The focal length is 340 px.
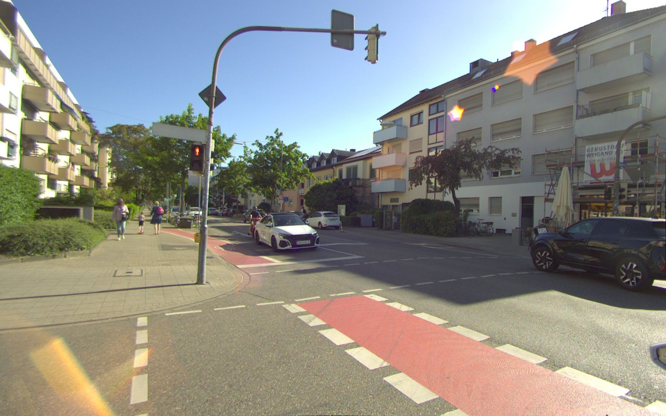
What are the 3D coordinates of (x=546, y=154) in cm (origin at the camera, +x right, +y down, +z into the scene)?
(1466, -376, 2377)

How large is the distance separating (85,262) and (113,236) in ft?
21.3

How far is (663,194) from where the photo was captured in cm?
1748

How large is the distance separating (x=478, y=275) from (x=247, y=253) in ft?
25.7

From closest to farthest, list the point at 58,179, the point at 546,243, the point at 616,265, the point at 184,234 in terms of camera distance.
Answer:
the point at 616,265
the point at 546,243
the point at 184,234
the point at 58,179

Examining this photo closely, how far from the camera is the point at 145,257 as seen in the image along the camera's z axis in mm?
9736

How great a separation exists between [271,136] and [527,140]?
90.3ft

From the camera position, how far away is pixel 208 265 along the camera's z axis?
30.6 feet

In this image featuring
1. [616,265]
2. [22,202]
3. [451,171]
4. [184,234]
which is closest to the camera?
[616,265]

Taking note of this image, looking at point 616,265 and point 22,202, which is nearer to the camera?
point 616,265

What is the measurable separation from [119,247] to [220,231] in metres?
9.45

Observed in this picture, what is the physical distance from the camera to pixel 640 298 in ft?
20.4

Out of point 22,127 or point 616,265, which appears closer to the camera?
point 616,265

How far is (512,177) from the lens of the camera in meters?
25.6

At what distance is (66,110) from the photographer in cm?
3473

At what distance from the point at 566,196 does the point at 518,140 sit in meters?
8.10

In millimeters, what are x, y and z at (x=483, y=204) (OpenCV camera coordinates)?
(11999, -520, 27768)

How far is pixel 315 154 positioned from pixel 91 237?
4889cm

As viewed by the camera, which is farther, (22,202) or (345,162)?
(345,162)

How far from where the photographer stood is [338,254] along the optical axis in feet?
38.0

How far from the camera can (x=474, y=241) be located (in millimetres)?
18044

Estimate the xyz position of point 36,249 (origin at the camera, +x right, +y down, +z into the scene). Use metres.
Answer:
(-7.72, 0.96, 8.82)

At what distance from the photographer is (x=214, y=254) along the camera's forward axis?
1115cm
